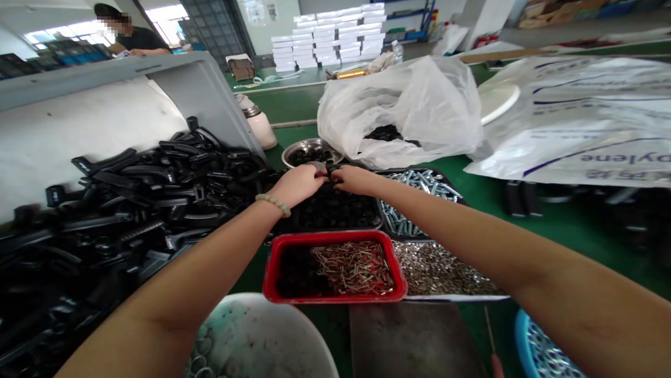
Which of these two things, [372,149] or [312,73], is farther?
[312,73]

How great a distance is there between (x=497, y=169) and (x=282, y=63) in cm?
200.6

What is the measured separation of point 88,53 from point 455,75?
9509 mm

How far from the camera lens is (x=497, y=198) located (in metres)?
0.500

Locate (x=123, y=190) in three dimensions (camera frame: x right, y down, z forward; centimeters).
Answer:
(-41.2, 0.7, 34.4)

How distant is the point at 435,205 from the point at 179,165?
0.492 meters

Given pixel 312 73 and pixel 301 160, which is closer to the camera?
pixel 301 160

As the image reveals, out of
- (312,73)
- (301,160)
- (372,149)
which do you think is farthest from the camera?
(312,73)

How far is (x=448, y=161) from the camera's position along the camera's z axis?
0.626 meters

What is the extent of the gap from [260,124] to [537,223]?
71.8cm

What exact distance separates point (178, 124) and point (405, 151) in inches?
22.60

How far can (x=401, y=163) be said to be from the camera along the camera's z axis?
0.453m

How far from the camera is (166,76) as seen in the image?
0.345 m

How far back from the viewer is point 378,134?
60.5cm

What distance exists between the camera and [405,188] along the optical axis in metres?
0.327

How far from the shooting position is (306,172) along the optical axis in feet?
1.111

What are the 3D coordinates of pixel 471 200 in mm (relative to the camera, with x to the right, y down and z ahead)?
(316, 27, 529)

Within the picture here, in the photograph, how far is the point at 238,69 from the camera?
4.686 feet

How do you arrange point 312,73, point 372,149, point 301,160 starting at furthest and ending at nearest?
point 312,73, point 301,160, point 372,149

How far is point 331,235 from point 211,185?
0.892 feet

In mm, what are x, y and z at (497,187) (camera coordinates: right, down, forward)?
(364, -11, 513)

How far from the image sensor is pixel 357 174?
0.381 metres
